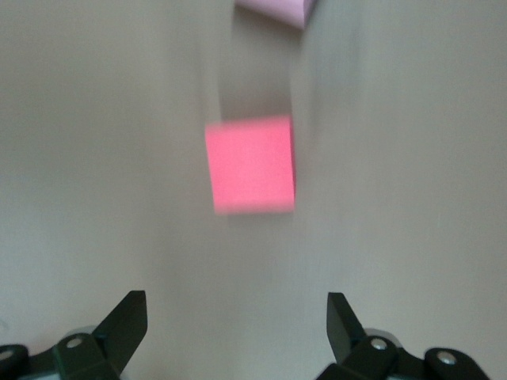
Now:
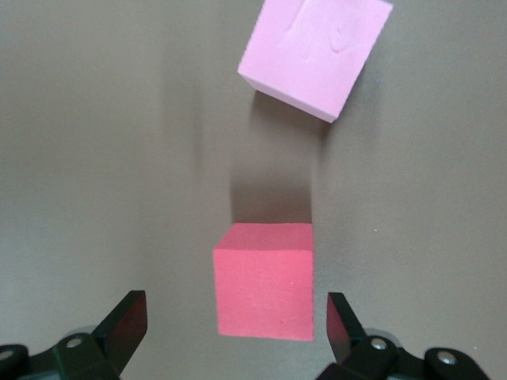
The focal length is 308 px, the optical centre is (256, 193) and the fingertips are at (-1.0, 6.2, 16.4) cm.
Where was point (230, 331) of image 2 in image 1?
[223, 201]
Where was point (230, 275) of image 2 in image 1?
[221, 153]
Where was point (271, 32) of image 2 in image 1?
out of view
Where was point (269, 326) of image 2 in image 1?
[257, 193]
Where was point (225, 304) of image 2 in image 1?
[218, 179]
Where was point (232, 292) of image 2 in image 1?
[224, 168]
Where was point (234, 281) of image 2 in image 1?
[224, 158]
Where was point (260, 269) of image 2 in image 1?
[246, 145]
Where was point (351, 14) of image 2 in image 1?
out of view
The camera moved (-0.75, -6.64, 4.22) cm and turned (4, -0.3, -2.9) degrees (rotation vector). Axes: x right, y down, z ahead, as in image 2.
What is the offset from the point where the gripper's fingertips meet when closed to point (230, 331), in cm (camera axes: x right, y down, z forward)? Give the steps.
Match in image 1: (223, 201)
Lens distortion: small
With the camera's turn undone = (223, 201) rotated by (-4, 0.3, 2.9) degrees = (224, 221)
Shift in y = 221 - 331 = -110 px
Pixels from centre = 221 - 193 = 28 px
Depth = (focal length * move down - pixels from centre * move ahead) / shift = (308 * (-6.64) - 28 * 4.22) / (-110) = (-2045.12 - 118.16) / (-110) = -2163.28 / (-110) = 19.7 cm
Right of the camera = (x - centre x) * depth / focal length = (230 - 256) * 19.7 / 308 = -1.7 cm
Down from the camera = (y - centre y) * depth / focal length = (331 - 193) * 19.7 / 308 = 8.8 cm
From the fingertips = (right, down, depth) - fingertips = (-1.7, 8.8, 19.7) - (-1.0, 6.2, 16.4) = (-0.7, 2.6, 3.3) cm
Would the fingertips close on that exact spot? no
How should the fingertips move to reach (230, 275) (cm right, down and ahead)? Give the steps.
Match in image 1: (221, 153)
Lens distortion: small
With the camera's turn undone = (221, 153) rotated by (-4, 0.3, 2.9) degrees = (224, 173)
Shift in y = 173 - 275 = -102 px
Pixels from centre = 173 - 193 = -20 px
Depth = (focal length * move down - pixels from centre * move ahead) / shift = (308 * (-6.64) - (-20) * 4.22) / (-102) = (-2045.12 - (-84.4)) / (-102) = -1960.72 / (-102) = 19.2 cm
Right of the camera = (x - centre x) * depth / focal length = (230 - 256) * 19.2 / 308 = -1.6 cm
Down from the camera = (y - centre y) * depth / focal length = (275 - 193) * 19.2 / 308 = 5.1 cm
From the fingertips = (right, down, depth) - fingertips = (-1.6, 5.1, 19.2) - (-1.0, 6.2, 16.4) = (-0.6, -1.1, 2.8) cm
Would the fingertips close on that exact spot? no
